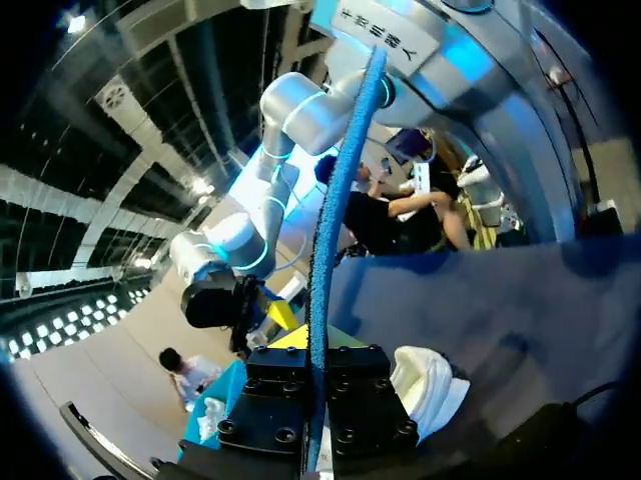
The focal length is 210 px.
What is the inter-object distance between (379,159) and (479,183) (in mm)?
1479

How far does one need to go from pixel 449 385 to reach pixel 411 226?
1169 mm

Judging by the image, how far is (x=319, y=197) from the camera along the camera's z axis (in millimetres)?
2138

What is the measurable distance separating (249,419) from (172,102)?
4.84 meters

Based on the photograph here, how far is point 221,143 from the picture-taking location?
497.8 centimetres

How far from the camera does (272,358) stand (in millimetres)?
73

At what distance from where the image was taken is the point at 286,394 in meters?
0.06

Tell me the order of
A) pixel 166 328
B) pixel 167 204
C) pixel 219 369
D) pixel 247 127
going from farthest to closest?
pixel 247 127 > pixel 167 204 > pixel 166 328 > pixel 219 369

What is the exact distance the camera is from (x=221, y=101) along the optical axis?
3.75 m

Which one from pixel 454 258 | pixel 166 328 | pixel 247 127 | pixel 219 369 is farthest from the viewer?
pixel 247 127

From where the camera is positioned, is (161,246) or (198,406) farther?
(161,246)

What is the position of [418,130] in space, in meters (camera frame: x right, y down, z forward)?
(1.057, -1.214, 1.836)

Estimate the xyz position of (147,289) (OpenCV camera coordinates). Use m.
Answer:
(-5.569, 1.465, 5.132)

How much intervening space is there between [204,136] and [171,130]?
1.10m

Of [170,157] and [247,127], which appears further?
[247,127]

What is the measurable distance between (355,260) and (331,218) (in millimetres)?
929

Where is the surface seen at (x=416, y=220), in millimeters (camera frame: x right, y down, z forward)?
(603, -149, 1210)

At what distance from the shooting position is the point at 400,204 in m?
1.20

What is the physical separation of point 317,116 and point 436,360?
42.4 centimetres

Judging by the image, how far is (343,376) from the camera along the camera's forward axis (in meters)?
0.07

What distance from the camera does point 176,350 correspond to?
1.87m

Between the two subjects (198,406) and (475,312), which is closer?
(475,312)

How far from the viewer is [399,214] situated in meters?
1.25
